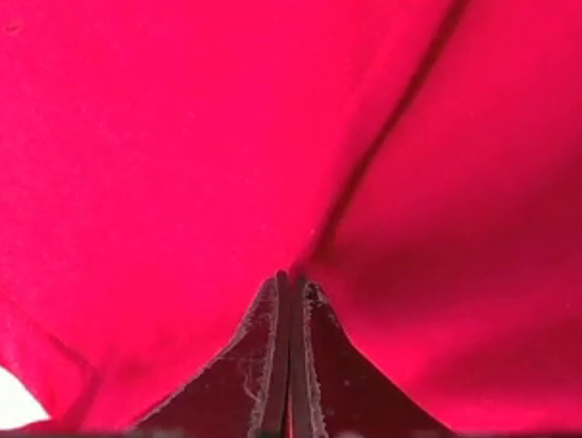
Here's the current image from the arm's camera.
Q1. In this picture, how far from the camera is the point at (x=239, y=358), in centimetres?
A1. That's 10.3 centimetres.

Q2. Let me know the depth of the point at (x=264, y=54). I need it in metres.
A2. Looks like 0.145 metres.

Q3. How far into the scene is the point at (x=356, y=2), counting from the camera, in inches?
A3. I'd estimate 5.2 inches.

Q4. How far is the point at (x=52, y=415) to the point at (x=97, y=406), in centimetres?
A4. Roughly 1.6 centimetres.

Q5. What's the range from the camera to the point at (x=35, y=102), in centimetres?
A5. Around 17.3 centimetres.

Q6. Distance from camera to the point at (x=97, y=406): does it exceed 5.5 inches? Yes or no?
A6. yes

